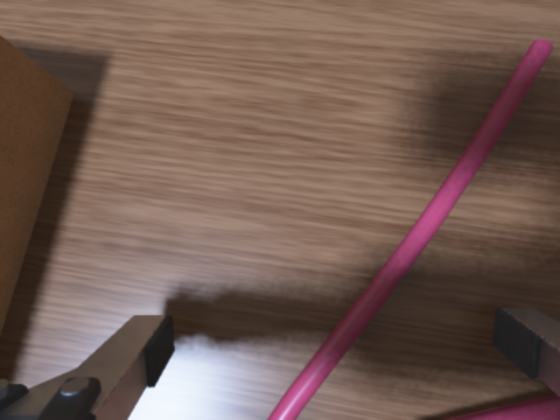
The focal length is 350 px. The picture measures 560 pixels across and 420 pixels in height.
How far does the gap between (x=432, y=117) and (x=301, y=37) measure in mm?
55

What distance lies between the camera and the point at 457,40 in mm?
122

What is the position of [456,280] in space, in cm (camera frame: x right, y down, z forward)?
(5.5, 2.2, 10.8)

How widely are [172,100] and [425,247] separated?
0.330 ft

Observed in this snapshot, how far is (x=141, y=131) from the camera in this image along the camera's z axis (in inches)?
4.95

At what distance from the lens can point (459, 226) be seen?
11.0 cm

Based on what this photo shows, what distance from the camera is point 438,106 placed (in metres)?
0.118

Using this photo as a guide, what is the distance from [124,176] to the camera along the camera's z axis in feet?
0.404

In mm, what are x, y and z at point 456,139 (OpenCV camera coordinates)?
(59, -24, 116)

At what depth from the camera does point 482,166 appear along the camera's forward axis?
0.113 m

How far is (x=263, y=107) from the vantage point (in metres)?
0.124

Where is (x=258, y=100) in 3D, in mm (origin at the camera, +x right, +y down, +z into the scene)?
(-7, -39, 124)

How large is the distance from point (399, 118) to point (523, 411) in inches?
3.69

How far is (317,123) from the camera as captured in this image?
0.121 m

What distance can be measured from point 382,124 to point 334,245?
0.147 feet

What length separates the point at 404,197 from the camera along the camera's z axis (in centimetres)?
11.4

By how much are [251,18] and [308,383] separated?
0.413 ft

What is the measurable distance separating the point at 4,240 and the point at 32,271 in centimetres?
1.4
